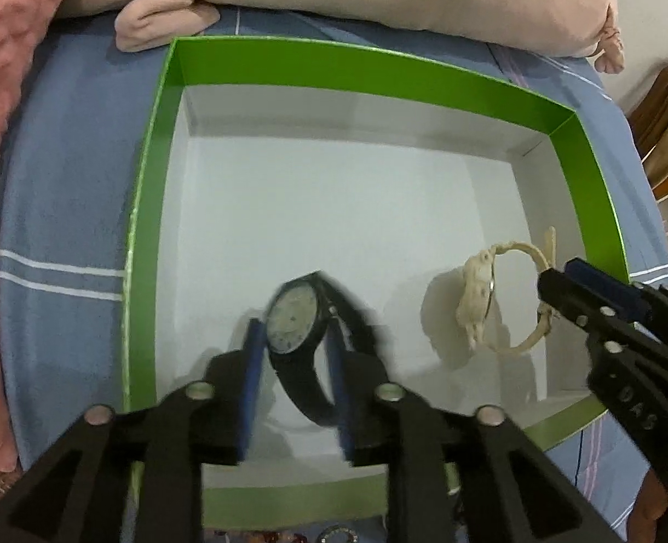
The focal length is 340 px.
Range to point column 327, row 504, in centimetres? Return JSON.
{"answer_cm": 10.0}
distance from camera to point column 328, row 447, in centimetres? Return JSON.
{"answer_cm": 16.7}
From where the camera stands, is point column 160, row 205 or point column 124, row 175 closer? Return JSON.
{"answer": "point column 160, row 205"}
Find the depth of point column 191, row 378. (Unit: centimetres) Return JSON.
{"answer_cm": 15.7}
